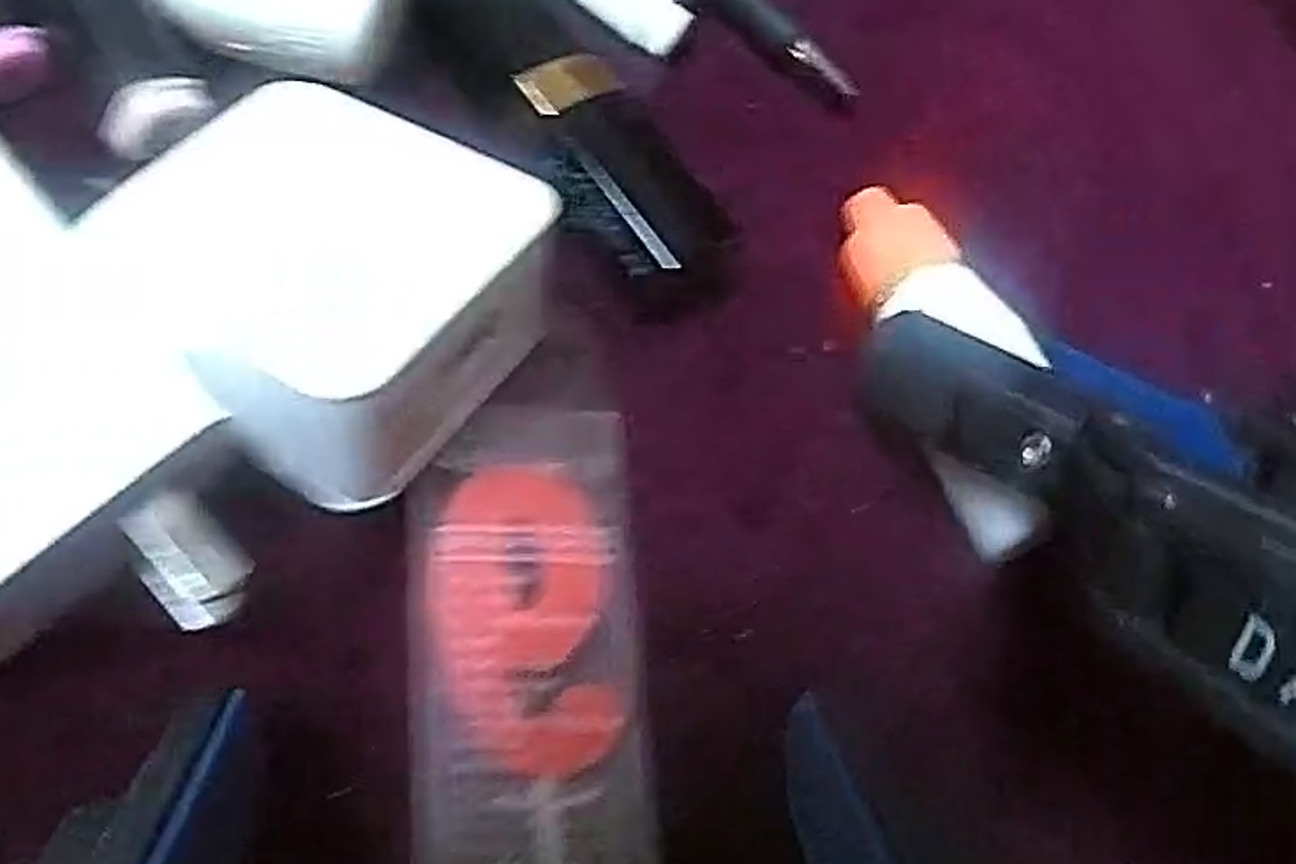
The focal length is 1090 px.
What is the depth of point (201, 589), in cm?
12.3
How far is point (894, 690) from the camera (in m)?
0.16
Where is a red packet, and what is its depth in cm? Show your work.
Location: (535, 737)
Edges: (409, 719), (646, 707)
Apparent span = √((646 − 409)² + (719 − 707)²) = 237 px
Real span ≈ 3.1 cm
Depth = focal length × real span ÷ apparent span = 1090 × 3.1 ÷ 237 = 14.3 cm
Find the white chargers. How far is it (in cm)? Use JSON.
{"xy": [110, 350], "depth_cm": 11.9}
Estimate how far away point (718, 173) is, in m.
0.20
